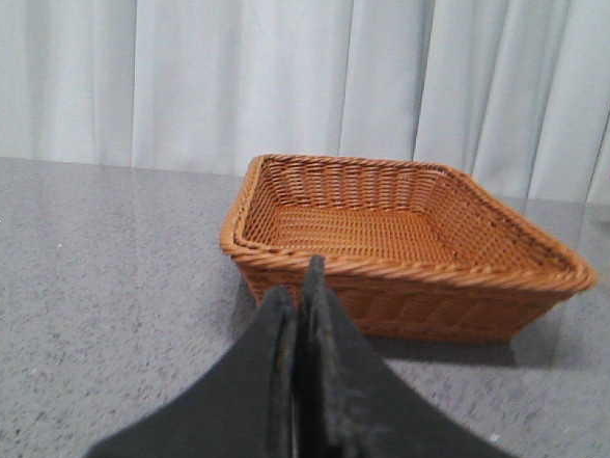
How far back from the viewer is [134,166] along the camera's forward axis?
0.780m

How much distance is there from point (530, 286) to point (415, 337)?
0.279ft

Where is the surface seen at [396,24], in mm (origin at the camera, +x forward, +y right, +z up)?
(718, 131, 291)

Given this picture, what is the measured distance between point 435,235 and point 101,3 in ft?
1.804

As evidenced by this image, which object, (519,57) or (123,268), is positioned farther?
(519,57)

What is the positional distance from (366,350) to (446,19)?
0.725 metres

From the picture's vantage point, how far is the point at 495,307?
325 mm

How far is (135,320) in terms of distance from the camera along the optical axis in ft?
1.154

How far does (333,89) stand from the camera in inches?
29.23

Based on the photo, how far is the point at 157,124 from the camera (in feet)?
2.498

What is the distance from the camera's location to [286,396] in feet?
0.275

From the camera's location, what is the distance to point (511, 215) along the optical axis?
0.434 metres

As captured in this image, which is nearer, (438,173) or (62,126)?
(438,173)

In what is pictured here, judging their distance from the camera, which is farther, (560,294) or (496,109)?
(496,109)

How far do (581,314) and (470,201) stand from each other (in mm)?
145

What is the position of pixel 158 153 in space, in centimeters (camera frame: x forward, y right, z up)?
(77.9, -22.6, 11.6)

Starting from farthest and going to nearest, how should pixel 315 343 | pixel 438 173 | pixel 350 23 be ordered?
pixel 350 23
pixel 438 173
pixel 315 343

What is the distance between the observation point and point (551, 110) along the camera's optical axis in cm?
76.8

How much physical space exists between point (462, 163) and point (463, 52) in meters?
0.166

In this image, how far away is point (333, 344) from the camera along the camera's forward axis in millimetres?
86

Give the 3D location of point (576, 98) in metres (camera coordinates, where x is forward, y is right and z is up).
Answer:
(0.756, 0.403, 0.195)

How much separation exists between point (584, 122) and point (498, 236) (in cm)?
45.2

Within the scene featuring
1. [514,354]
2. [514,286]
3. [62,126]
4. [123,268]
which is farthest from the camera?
[62,126]
